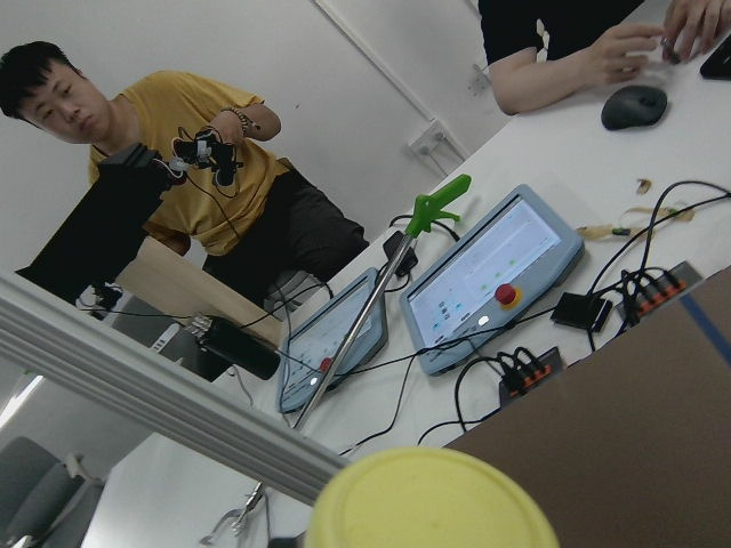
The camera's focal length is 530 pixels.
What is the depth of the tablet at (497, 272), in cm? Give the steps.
Real span ≈ 29.4 cm
Edges: (415, 348), (557, 217)
Apparent span = √((557 - 415)² + (348 - 217)²) = 193 px
Distance from the camera = focal length · real span / apparent span = 530 · 29.4 / 193 = 80.7 cm
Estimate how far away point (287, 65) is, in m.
2.15
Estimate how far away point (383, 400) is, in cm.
88.3
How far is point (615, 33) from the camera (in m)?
0.83
